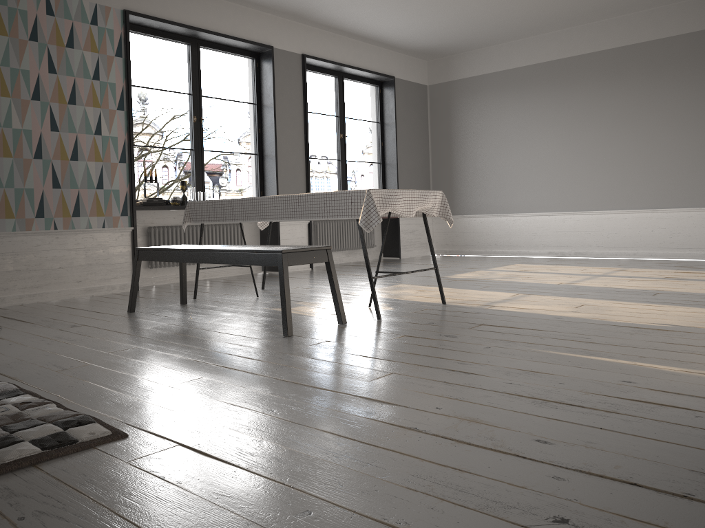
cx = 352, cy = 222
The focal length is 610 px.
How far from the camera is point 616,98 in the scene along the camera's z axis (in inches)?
298

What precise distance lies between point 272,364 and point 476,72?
282 inches

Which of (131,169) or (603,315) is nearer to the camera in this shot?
(603,315)

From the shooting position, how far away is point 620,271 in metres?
6.00

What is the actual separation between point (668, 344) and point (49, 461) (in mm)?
2491

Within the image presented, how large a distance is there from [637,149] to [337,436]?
6.89 metres

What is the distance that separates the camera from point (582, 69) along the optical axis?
7857 mm

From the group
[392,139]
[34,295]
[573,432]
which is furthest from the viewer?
[392,139]

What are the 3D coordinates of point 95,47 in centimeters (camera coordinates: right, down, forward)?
(-231, -158, 547)

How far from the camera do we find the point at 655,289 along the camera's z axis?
15.1ft

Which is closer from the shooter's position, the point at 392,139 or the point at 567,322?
the point at 567,322

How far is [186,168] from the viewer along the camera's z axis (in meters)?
42.0

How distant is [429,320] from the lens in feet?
11.7

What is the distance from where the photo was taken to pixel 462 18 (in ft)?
24.4

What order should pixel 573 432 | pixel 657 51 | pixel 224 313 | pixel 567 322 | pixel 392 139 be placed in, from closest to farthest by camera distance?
pixel 573 432 < pixel 567 322 < pixel 224 313 < pixel 657 51 < pixel 392 139

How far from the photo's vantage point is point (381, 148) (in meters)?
8.85

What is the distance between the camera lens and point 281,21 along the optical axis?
7163mm

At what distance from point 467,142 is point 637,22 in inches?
106

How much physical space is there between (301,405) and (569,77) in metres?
7.13

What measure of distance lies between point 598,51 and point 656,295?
14.8ft

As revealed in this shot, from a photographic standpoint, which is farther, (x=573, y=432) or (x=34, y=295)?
(x=34, y=295)

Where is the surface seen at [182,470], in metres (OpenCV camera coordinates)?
(-0.42, 0.62, 1.52)

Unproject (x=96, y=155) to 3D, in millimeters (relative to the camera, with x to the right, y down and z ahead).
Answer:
(-2291, -599, 5457)
